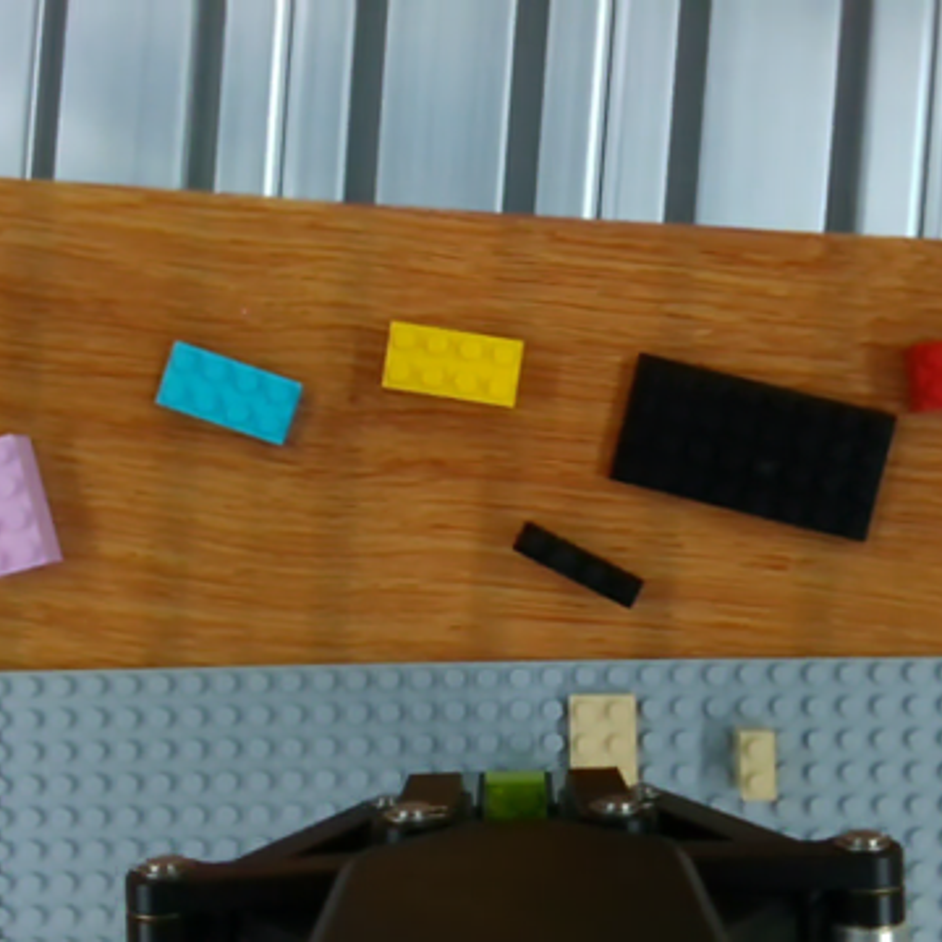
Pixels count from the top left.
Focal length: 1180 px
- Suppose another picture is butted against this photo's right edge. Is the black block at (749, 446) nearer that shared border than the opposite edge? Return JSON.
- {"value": "yes"}
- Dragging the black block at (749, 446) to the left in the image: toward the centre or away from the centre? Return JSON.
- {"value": "toward the centre"}
